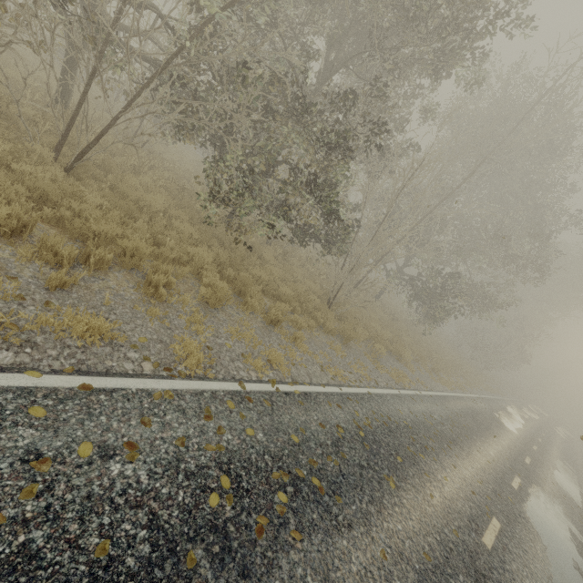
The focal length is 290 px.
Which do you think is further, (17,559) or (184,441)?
(184,441)

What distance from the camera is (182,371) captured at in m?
4.38

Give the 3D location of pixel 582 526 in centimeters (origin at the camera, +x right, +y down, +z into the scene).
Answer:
(1062, 856, 1064)

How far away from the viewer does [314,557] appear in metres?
3.19

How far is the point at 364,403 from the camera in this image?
729cm

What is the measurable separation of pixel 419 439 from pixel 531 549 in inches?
120

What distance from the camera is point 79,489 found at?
2414mm

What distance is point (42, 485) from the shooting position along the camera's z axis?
7.53ft

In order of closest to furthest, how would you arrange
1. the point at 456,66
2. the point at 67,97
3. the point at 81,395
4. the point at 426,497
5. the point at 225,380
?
the point at 81,395 < the point at 225,380 < the point at 426,497 < the point at 456,66 < the point at 67,97

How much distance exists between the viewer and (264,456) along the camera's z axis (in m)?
3.90

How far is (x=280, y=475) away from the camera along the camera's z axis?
378 cm

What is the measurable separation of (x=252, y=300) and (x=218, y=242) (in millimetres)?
3758

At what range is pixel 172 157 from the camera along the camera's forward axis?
16766 millimetres

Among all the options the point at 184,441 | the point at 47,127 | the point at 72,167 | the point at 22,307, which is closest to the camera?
the point at 184,441

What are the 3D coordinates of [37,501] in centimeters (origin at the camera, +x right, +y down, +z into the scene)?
(-192, 159, 220)

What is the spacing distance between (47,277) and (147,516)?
362 cm

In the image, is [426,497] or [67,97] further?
[67,97]

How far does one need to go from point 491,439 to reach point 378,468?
9.82 metres

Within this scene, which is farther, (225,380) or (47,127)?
(47,127)

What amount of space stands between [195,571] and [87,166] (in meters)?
9.32

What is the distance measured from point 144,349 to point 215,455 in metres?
1.90

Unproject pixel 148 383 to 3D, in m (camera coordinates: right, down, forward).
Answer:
(-1.84, 1.18, 3.73)

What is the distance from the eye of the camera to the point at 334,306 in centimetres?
1328
